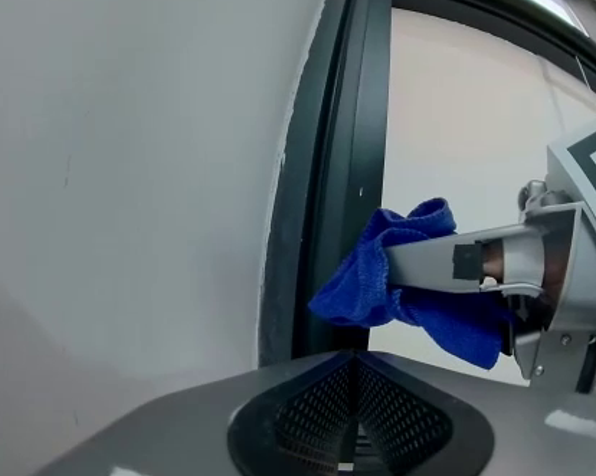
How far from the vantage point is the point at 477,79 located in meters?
0.253

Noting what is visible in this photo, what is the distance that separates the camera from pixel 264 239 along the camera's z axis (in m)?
0.193

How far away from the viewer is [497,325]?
93mm

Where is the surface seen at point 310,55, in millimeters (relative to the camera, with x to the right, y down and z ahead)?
(3, -205, 207)

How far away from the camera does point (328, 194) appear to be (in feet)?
0.635

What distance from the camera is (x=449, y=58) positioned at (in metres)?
0.266

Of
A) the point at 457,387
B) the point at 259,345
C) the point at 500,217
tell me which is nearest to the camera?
the point at 457,387

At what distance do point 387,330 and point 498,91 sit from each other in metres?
0.458

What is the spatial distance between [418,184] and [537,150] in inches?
10.16

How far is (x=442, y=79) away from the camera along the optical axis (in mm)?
266

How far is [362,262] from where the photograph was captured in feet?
0.442

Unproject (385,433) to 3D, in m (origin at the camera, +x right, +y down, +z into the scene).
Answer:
(0.032, 0.084, 0.067)

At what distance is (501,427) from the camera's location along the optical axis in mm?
28

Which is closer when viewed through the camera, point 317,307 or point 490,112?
point 317,307

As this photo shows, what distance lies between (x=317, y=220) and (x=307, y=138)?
0.256ft

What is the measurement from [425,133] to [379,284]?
0.879 feet

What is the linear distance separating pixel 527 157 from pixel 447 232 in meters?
0.313

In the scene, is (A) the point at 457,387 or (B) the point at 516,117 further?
(B) the point at 516,117

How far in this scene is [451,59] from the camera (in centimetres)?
26.6

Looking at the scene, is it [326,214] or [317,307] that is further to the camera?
[326,214]

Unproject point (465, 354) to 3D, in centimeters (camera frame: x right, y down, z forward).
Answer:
(10.0, 7.3, 9.7)

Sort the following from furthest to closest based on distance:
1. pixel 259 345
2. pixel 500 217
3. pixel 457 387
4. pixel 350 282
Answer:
pixel 500 217
pixel 259 345
pixel 350 282
pixel 457 387
